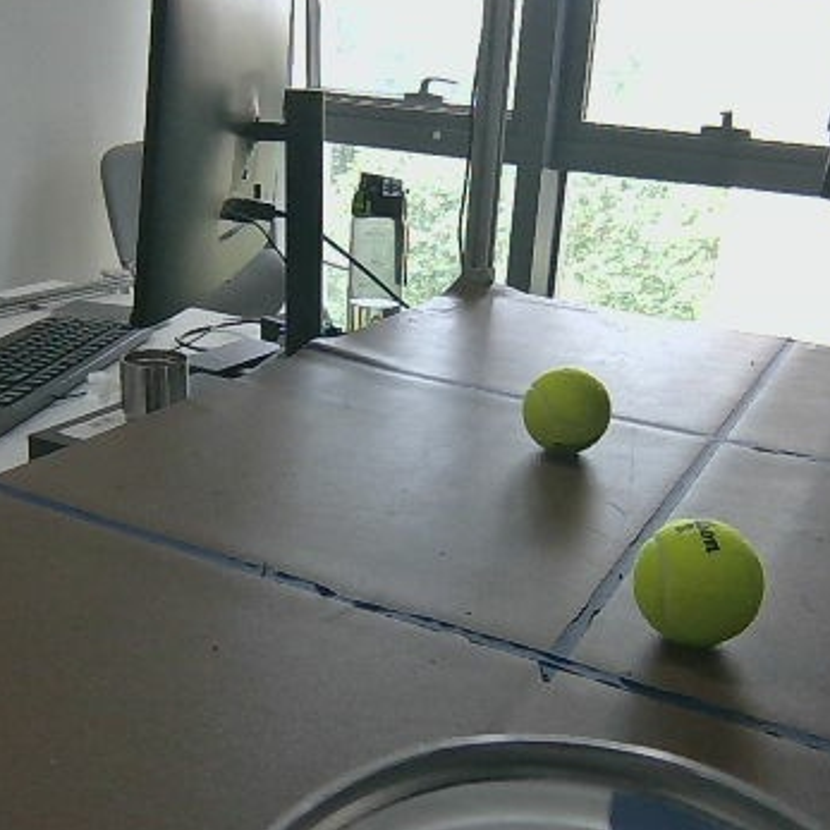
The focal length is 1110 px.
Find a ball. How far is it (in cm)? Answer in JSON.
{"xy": [697, 570], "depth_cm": 56.6}
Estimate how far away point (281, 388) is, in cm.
96.3
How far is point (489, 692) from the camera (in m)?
0.540
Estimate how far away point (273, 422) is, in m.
0.882
